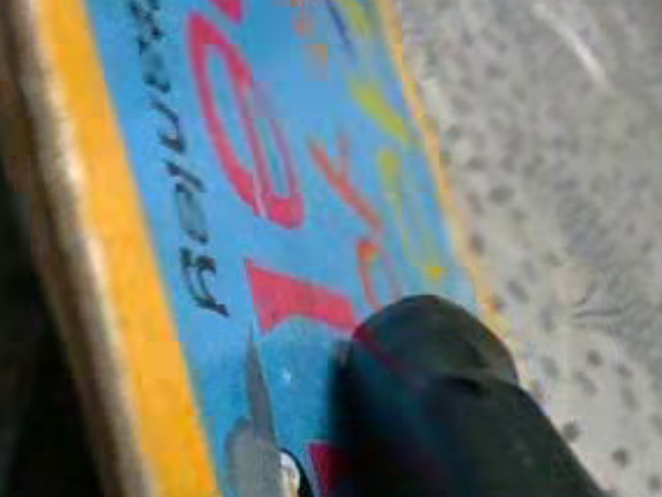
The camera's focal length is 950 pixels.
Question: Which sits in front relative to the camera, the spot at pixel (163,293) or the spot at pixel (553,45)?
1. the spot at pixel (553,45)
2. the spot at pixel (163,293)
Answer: 2.

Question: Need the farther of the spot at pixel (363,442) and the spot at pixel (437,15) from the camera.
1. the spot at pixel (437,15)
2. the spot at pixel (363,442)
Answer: 1.

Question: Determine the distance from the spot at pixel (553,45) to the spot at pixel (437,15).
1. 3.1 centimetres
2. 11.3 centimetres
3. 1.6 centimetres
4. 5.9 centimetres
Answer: 2.

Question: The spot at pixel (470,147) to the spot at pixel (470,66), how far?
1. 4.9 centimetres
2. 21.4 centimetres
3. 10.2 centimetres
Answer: 1.

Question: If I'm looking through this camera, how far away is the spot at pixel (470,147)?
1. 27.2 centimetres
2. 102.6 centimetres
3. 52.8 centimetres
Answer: 1.

